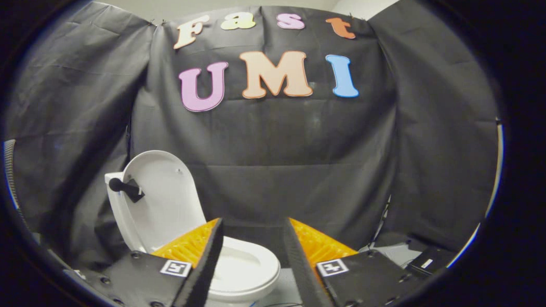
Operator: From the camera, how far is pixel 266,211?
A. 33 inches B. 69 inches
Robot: A.
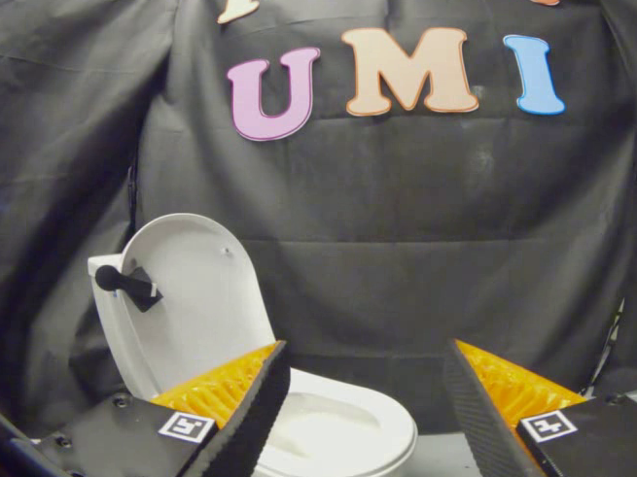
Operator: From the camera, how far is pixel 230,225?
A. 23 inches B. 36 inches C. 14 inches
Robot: B.
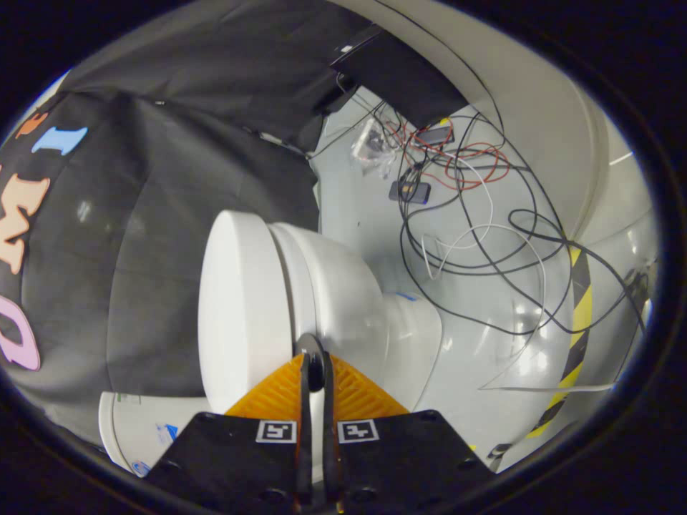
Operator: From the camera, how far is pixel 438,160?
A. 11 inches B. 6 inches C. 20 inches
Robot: C.
